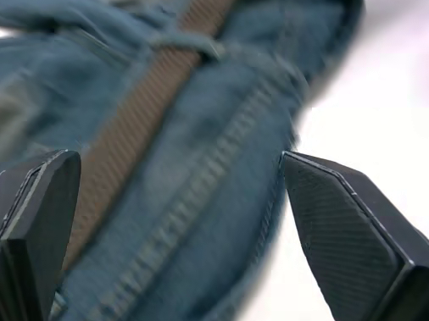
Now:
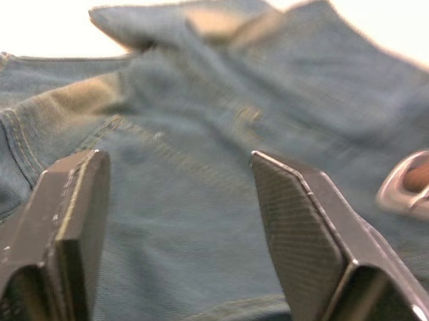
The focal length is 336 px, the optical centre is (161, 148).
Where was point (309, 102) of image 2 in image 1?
[139, 25]
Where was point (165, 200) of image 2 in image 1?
[8, 151]
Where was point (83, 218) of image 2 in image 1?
on the gripper
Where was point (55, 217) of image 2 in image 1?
on the gripper
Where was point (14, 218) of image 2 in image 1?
on the gripper
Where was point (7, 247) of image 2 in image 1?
on the gripper
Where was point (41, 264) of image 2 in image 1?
on the gripper
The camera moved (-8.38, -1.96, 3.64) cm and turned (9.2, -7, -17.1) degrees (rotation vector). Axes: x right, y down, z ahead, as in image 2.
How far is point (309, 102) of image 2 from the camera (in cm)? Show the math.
In image 1: (139, 25)
Lens distortion: small
Corrected for the turn = (139, 25) rotated by (-9.2, 7, 17.1) degrees = (208, 87)
Parallax in x = 208 − 309 = -101 px
Pixels from centre = 208 − 161 = 47 px
Depth = (focal length × move right − pixels from centre × move ahead) / parallax = (336 × (-8.38) − 47 × 3.64) / (-101) = (-2815.68 − 171.08) / (-101) = -2986.76 / (-101) = 29.6 cm
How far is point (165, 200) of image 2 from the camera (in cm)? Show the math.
In image 1: (8, 151)
Lens distortion: small
Corrected for the turn = (8, 151) rotated by (-9.2, 7, 17.1) degrees = (52, 166)
Parallax in x = 52 − 165 = -113 px
Pixels from centre = 52 − 161 = -109 px
Depth = (focal length × move right − pixels from centre × move ahead) / parallax = (336 × (-8.38) − (-109) × 3.64) / (-113) = (-2815.68 − (-396.76)) / (-113) = -2418.92 / (-113) = 21.4 cm
